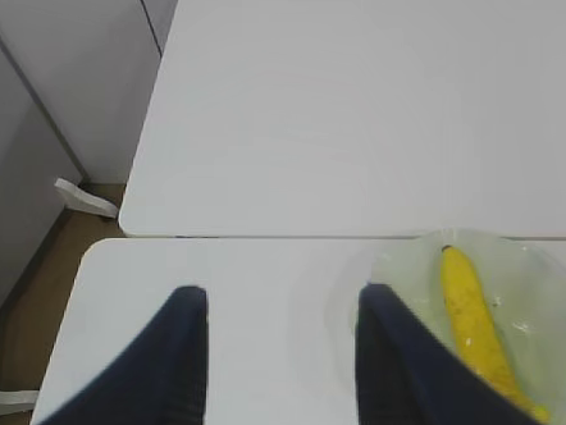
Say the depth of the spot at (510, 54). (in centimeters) 85.6 cm
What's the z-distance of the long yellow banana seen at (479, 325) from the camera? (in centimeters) 60.6 cm
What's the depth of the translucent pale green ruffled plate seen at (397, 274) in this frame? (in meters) 0.646 m
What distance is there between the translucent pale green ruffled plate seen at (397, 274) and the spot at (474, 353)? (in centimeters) 10.2 cm
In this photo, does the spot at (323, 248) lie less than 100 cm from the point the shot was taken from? yes
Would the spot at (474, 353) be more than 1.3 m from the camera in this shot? no
